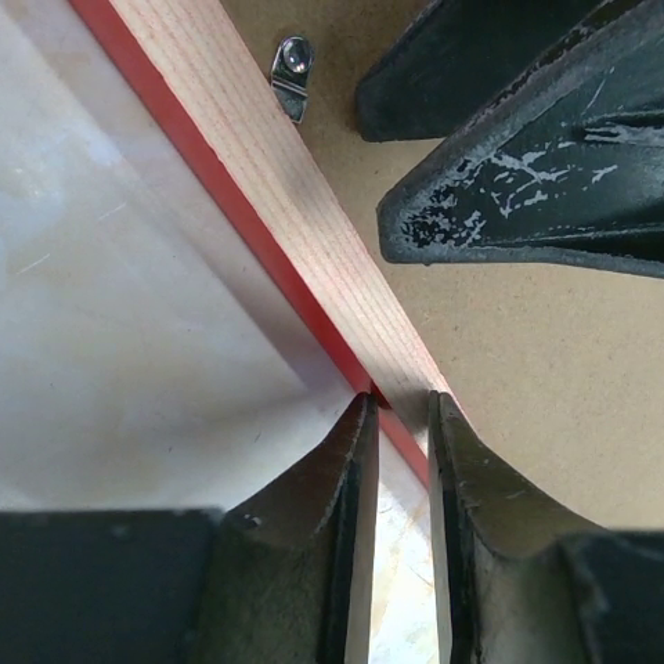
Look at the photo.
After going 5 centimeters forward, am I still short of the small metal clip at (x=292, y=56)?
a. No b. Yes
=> a.
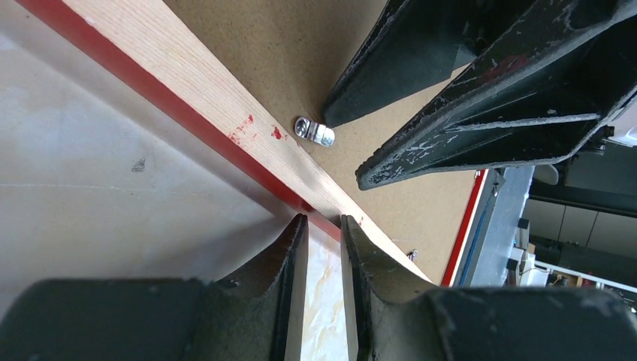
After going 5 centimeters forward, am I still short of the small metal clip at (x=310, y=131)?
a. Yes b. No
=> b.
